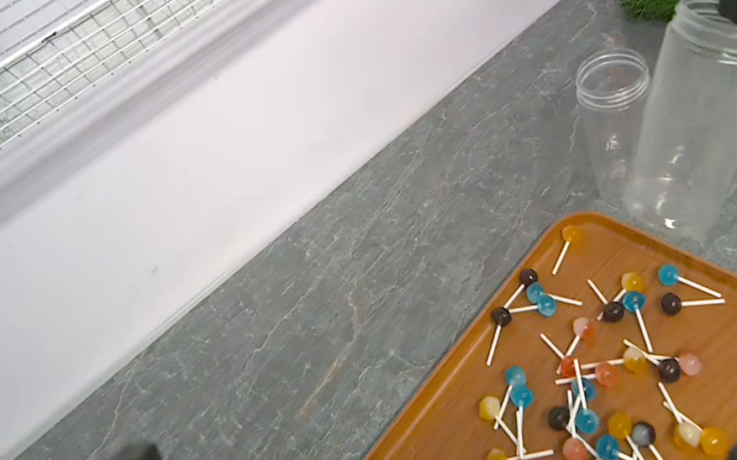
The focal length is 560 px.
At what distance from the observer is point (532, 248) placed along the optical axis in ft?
1.514

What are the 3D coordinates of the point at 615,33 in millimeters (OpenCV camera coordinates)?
(283, -210, 598)

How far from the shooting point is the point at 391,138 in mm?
686

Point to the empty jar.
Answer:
(701, 122)

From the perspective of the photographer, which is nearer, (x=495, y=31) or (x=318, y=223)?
(x=318, y=223)

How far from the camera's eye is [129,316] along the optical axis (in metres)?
0.647

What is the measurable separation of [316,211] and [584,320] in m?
0.319

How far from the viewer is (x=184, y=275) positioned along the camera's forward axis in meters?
0.652

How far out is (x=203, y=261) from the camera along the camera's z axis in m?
0.655

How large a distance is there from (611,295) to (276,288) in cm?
31.9

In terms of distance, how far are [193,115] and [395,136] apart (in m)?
0.235

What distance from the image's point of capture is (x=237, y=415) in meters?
0.515

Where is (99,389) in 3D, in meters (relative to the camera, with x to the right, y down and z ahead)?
(-0.257, 0.141, 0.609)

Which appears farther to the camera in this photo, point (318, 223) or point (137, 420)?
point (318, 223)

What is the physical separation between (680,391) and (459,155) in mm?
302

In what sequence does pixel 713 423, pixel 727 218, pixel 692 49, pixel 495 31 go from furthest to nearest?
1. pixel 495 31
2. pixel 727 218
3. pixel 713 423
4. pixel 692 49

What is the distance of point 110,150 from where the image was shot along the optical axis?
0.560 meters

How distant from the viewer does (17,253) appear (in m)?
0.568
